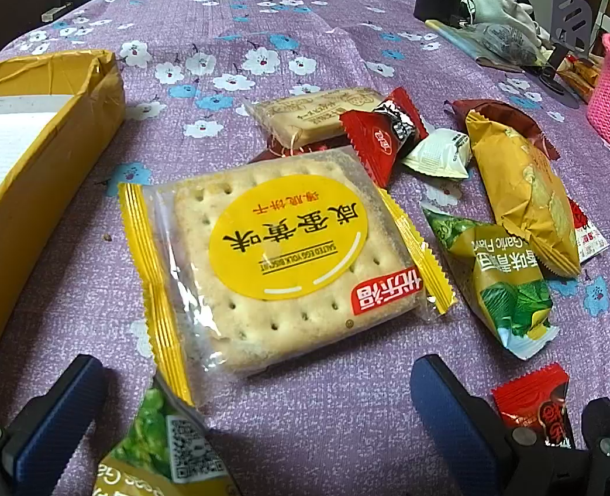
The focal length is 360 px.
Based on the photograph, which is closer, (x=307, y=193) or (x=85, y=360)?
(x=85, y=360)

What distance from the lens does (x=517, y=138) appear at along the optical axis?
0.147 m

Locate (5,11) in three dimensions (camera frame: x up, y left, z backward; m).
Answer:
(0.890, 1.037, -0.741)

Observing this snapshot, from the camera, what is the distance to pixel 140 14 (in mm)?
322

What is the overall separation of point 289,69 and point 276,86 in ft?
0.072

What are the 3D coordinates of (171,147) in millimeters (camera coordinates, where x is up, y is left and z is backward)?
(52, 68, -171)

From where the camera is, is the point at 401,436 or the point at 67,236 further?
the point at 67,236

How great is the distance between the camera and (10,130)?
0.169m

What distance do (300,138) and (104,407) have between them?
136 millimetres

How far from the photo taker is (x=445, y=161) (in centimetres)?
16.3

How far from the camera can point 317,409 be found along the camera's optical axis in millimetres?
104

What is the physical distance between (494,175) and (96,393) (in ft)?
0.605

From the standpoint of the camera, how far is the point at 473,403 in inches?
3.13

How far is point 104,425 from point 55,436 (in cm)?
2.9

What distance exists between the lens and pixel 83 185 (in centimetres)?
15.0

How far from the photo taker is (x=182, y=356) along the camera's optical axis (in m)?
0.097

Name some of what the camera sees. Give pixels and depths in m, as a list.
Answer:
- white sachet [436, 156]: 0.166 m
- purple floral tablecloth [319, 65]: 0.226 m
- red-and-black candy [383, 136]: 0.158 m
- large salted-egg cracker pack [284, 259]: 0.111 m
- small biscuit pack [319, 115]: 0.169 m
- gold cracker bag [524, 182]: 0.133 m

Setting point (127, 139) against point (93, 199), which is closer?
point (93, 199)
